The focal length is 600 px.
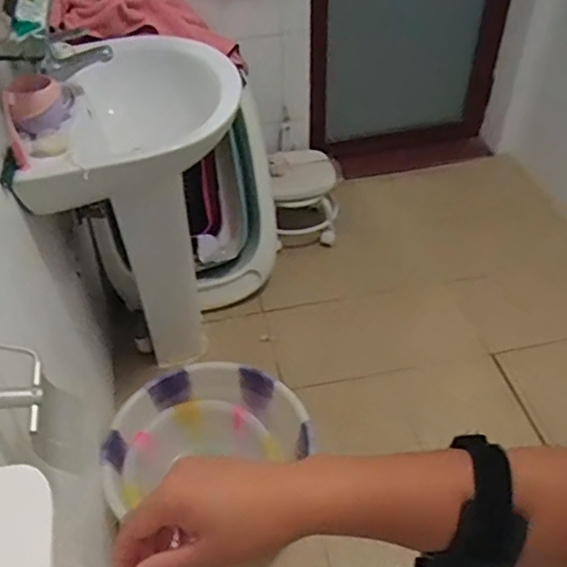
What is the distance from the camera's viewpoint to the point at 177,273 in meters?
1.449

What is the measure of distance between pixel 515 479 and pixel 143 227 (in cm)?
109.2

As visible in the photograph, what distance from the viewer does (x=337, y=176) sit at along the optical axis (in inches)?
65.73

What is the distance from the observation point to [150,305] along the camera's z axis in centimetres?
145.3

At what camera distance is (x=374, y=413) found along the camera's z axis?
1438 mm

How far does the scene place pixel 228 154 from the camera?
156.3 cm

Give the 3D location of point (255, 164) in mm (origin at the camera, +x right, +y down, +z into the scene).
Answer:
(-75, -312, 1592)

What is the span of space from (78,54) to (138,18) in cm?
32.9

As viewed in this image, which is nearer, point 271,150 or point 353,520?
point 353,520

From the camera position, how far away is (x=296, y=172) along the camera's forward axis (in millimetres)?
1640

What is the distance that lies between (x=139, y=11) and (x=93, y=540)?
1.135 metres

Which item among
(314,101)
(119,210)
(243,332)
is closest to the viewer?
(119,210)

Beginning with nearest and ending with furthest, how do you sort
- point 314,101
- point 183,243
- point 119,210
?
point 119,210, point 183,243, point 314,101

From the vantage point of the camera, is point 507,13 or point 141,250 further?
point 507,13

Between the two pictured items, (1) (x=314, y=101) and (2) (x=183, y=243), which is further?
(1) (x=314, y=101)

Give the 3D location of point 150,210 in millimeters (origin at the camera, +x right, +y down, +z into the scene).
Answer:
(-291, -160, 1306)

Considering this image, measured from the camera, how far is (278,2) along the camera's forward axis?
1.560 m

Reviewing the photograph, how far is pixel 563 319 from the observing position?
1.550m

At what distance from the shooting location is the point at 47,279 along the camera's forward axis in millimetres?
1089

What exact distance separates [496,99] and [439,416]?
46.38 inches

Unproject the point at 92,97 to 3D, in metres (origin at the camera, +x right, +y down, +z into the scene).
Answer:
(-0.370, -0.360, 1.160)

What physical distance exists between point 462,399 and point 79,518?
2.890ft

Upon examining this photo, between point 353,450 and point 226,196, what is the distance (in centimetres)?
72.7
